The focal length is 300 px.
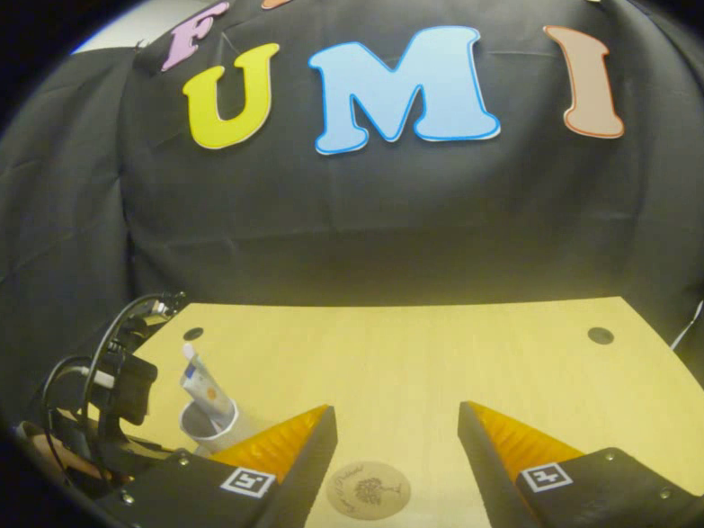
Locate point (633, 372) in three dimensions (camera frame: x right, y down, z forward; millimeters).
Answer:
(448, 193, 265)

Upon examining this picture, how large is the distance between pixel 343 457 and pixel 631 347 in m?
0.532

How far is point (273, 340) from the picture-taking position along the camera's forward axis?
55.0 cm

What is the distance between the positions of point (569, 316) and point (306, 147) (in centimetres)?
68.9

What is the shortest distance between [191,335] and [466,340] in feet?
1.964

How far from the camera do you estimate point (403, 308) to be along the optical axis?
0.609m

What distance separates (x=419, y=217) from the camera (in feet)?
1.803

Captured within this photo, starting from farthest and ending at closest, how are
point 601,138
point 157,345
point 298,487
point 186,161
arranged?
point 186,161, point 157,345, point 601,138, point 298,487

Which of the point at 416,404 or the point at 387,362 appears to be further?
the point at 387,362

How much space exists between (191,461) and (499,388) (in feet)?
1.351

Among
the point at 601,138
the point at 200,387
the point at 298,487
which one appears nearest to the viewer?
the point at 298,487

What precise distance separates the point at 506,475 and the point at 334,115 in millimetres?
647

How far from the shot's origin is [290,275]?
0.704 meters

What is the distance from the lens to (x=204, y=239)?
2.389 feet

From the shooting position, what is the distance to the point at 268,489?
0.196 feet

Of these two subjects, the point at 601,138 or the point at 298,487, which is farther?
the point at 601,138

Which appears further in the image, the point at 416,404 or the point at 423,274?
the point at 423,274

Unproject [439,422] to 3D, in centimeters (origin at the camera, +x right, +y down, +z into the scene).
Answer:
(10.8, 23.5, 31.4)

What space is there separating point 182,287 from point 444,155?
2.703 ft

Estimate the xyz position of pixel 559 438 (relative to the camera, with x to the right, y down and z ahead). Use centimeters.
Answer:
(25.2, 24.7, 22.7)

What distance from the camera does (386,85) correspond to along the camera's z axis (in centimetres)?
46.5

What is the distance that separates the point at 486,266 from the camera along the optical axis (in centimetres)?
54.4

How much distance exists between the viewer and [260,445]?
0.314ft
